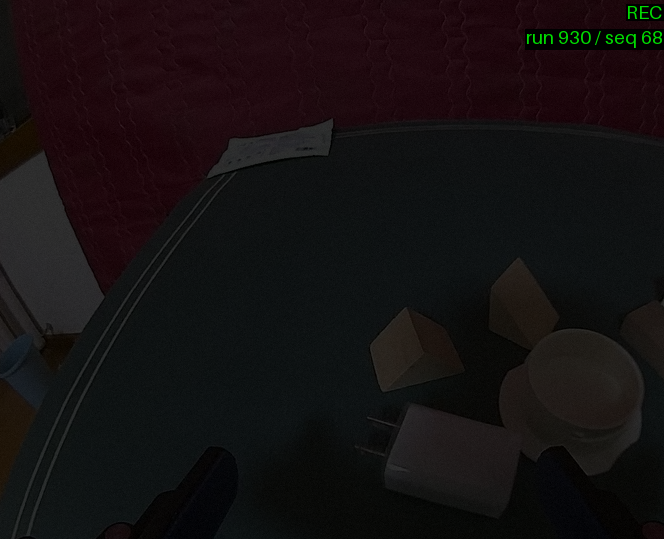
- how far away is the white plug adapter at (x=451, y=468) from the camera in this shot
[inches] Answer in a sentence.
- Looking through the camera, the white plug adapter at (x=451, y=468) is about 4.3 inches away.
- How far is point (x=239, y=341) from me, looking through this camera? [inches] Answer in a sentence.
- Relative to the camera, point (x=239, y=341) sits at a depth of 8.5 inches.
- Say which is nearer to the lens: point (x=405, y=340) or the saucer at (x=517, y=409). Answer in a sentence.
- Of the saucer at (x=517, y=409) and point (x=405, y=340), the one nearer the lens is the saucer at (x=517, y=409).
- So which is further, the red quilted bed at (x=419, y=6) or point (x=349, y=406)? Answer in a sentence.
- Given the red quilted bed at (x=419, y=6) and point (x=349, y=406), the farther one from the lens is the red quilted bed at (x=419, y=6).
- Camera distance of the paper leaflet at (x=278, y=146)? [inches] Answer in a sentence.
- The paper leaflet at (x=278, y=146) has a depth from the camera of 18.5 inches.
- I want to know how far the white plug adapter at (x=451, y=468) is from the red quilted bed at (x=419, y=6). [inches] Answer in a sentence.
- Going straight from the white plug adapter at (x=451, y=468) to the red quilted bed at (x=419, y=6) covers 20.7 inches.
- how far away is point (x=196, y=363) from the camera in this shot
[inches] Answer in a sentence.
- Point (x=196, y=363) is at a depth of 8.2 inches.
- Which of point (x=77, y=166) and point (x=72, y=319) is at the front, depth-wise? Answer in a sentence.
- Of point (x=72, y=319) and point (x=77, y=166), the one nearer the lens is point (x=77, y=166).
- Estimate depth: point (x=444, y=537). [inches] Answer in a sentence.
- From where the picture was taken, point (x=444, y=537) is about 4.3 inches away.
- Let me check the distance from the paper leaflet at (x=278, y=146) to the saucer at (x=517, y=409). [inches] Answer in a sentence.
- A straight line from the paper leaflet at (x=278, y=146) to the saucer at (x=517, y=409) would be 16.4 inches long.
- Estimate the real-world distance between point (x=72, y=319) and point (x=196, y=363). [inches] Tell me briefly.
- Straight-line distance, point (x=72, y=319) to point (x=196, y=363): 60.6 inches.
